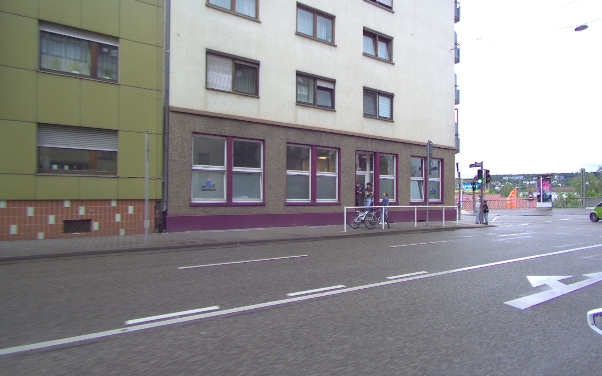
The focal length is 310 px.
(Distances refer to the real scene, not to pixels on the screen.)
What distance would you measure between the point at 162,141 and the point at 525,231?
1489 cm

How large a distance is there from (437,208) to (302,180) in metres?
9.66

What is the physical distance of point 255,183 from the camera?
43.8ft

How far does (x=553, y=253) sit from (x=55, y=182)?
14.2 metres

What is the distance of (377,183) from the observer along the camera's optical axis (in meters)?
16.5

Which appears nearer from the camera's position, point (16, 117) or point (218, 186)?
point (16, 117)

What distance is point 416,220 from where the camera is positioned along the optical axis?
56.7 ft

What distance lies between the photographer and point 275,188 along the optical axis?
44.3 feet

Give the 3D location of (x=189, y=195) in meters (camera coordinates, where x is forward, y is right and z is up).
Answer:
(11.78, -4.35, -0.21)

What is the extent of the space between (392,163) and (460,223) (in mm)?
4688

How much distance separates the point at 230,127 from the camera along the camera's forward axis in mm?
12451

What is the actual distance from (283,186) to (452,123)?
42.0ft

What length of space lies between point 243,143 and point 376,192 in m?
7.35

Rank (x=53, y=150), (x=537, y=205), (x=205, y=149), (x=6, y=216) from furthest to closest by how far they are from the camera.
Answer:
(x=537, y=205) > (x=205, y=149) > (x=53, y=150) > (x=6, y=216)

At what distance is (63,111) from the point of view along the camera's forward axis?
9.69 metres

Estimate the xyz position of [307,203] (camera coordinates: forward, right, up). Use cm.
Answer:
(1431, 19, -59)

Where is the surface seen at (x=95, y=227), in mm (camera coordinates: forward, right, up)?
(10211, -6860, -1165)

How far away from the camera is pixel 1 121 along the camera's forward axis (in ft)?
29.5

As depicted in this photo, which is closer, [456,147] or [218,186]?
[218,186]

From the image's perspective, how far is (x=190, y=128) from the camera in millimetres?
11707

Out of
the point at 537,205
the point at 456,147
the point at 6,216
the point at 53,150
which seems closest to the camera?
the point at 6,216

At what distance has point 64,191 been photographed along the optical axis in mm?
9711

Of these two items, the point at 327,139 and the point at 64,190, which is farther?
the point at 327,139
